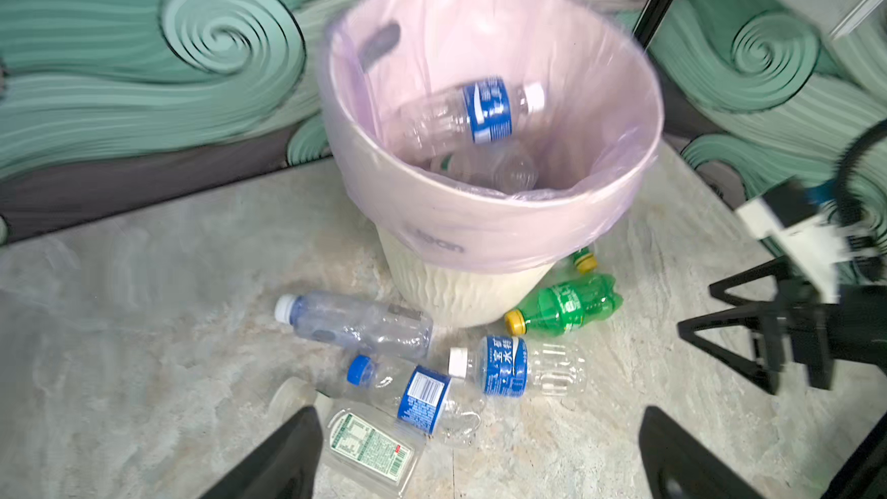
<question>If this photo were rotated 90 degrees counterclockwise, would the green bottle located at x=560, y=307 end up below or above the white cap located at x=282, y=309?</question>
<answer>above</answer>
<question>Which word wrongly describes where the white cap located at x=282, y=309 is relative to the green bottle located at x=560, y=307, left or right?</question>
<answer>right</answer>
